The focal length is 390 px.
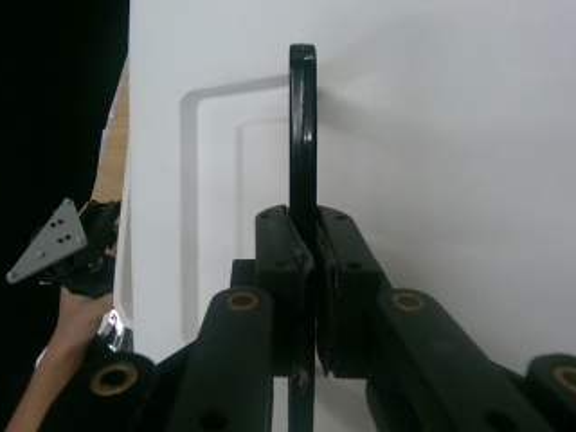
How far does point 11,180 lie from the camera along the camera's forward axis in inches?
38.88

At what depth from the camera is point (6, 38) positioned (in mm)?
899

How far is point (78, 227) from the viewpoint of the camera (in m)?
0.364

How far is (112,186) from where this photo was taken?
0.524 m

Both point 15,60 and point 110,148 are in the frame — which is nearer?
point 110,148

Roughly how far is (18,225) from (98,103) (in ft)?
1.348

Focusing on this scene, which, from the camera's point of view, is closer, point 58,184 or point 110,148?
point 110,148

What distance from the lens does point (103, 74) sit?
43.56 inches

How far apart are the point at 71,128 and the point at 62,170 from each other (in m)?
0.121

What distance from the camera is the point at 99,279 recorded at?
0.398 metres

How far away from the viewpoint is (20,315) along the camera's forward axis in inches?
43.29

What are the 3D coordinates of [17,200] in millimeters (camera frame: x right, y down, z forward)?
(-732, -41, 1013)

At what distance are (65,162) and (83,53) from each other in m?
0.310

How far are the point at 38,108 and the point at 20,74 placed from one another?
9.0 cm

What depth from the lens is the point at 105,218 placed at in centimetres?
42.6

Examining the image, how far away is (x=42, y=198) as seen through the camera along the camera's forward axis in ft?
3.484

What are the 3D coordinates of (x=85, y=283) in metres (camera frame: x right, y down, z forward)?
(-0.209, 0.070, 0.391)

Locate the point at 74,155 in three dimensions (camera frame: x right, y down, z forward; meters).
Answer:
(-0.622, -0.176, 1.105)

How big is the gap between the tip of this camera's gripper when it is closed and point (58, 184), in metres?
1.184

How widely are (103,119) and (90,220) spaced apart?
850 millimetres

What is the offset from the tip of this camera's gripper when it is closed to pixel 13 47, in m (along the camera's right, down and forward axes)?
(-0.675, -0.419, 0.803)

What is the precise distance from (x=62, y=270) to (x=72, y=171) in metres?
0.864
